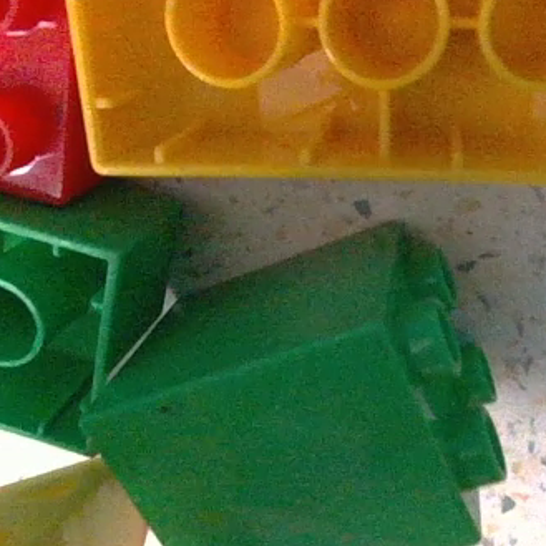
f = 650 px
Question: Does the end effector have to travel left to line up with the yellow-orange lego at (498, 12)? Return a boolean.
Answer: false

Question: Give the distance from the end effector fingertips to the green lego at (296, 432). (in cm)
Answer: 2.5

